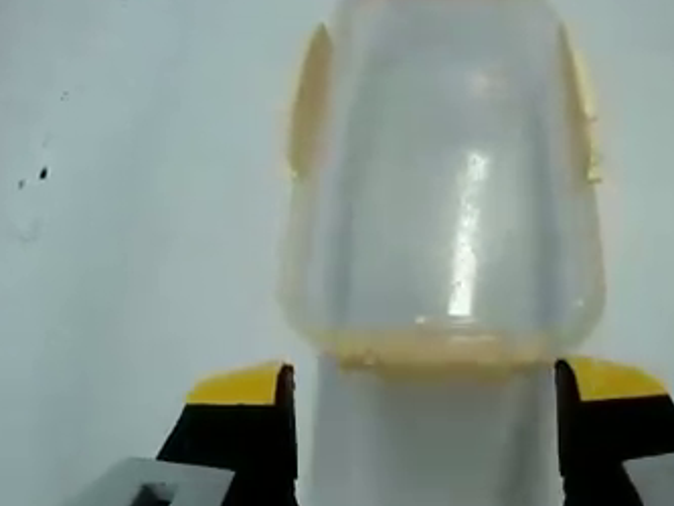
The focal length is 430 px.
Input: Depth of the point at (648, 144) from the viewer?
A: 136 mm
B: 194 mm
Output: B
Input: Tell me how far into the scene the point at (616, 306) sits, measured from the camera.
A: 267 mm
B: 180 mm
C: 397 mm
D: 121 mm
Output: B
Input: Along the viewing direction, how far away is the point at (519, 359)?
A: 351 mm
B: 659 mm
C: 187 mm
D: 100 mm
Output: C
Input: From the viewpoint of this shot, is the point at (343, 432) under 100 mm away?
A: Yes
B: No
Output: B
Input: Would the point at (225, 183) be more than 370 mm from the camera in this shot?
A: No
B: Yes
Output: A
